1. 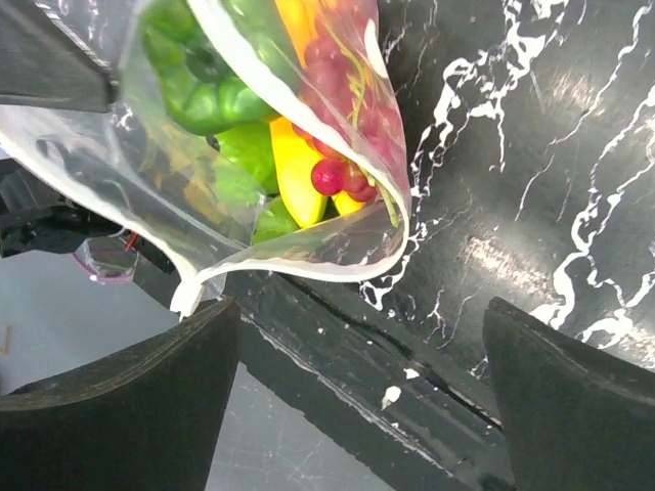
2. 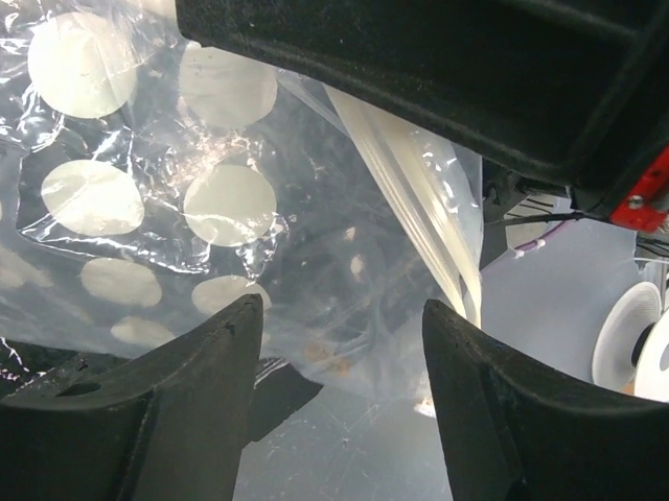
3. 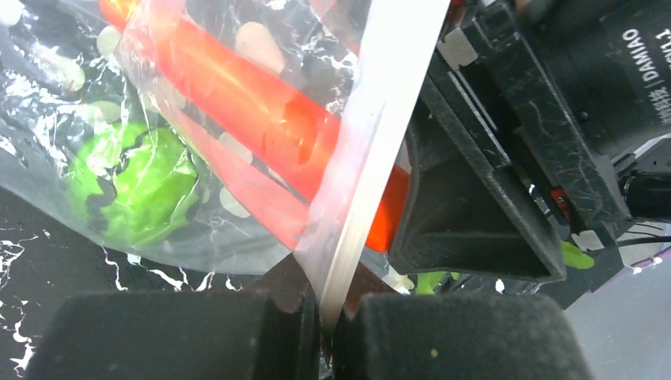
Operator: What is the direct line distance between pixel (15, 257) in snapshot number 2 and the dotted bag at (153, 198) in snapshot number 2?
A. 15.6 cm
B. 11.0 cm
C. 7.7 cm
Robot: C
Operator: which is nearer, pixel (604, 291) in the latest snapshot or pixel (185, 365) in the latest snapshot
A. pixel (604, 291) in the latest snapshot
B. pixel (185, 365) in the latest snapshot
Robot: B
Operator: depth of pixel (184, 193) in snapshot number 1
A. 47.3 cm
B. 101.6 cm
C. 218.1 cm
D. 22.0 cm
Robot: D
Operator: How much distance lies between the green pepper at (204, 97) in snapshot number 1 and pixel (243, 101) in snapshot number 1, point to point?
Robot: 1.9 cm
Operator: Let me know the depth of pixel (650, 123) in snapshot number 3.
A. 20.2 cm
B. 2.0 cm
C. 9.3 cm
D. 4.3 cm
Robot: C
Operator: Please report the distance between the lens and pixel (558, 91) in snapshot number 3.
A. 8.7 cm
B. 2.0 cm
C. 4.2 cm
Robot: A
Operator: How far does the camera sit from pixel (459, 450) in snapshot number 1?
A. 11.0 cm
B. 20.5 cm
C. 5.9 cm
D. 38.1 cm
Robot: D
